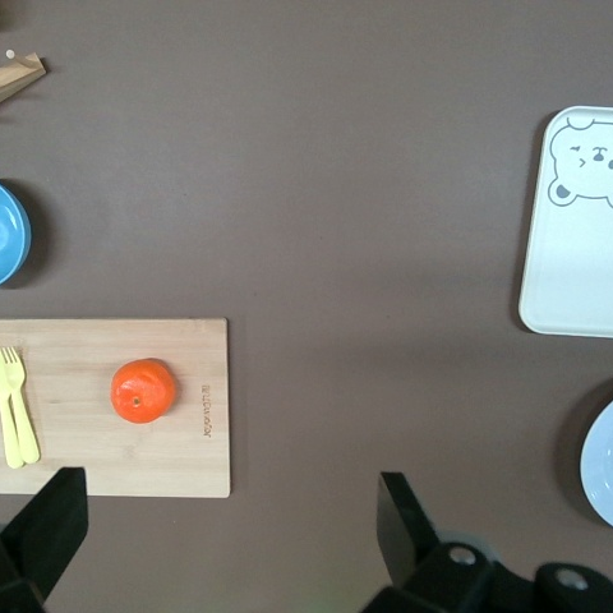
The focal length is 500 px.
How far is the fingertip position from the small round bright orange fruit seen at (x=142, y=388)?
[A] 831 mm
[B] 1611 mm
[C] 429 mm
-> [C]
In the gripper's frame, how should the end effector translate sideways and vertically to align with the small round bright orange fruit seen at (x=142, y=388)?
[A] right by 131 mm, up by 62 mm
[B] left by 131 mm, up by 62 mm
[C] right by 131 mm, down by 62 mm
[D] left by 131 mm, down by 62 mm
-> [D]
